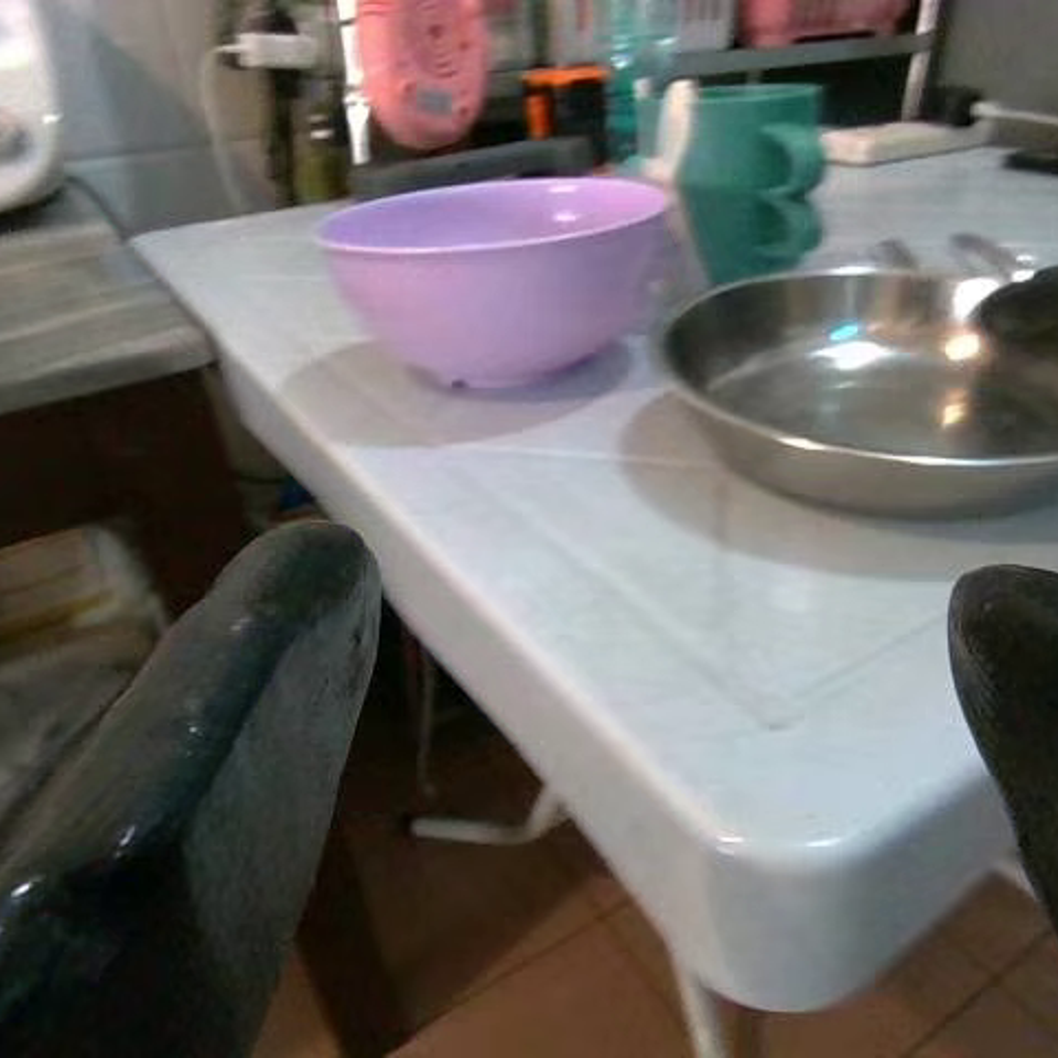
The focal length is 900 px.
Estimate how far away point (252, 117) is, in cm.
106.6
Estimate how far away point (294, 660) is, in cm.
7.3
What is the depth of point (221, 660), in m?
0.067
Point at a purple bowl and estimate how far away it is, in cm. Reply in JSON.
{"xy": [492, 285], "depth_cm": 31.0}
